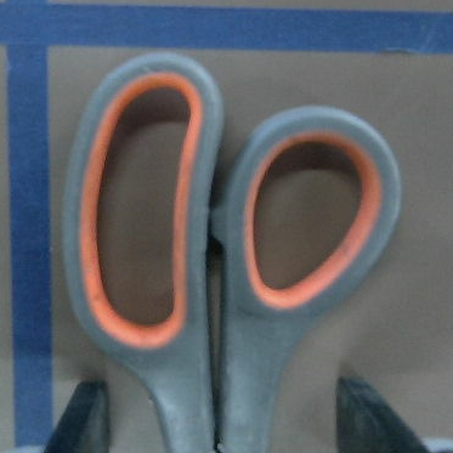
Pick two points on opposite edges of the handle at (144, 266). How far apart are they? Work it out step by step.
True span ≈ 3.3 cm
Endpoints: (66, 264), (204, 268)
Span in the image = √((204 - 66)² + (268 - 264)²) = 138 px
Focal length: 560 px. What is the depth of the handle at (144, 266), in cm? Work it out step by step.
Depth = focal length × true span / span in the image = 560 × 3.3 / 138 = 13.4 cm
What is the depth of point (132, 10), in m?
0.137
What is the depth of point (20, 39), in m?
0.138
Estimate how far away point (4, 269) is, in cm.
14.3
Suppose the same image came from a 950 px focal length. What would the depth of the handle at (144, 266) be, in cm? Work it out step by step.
Depth = focal length × true span / span in the image = 950 × 3.3 / 138 = 22.7 cm
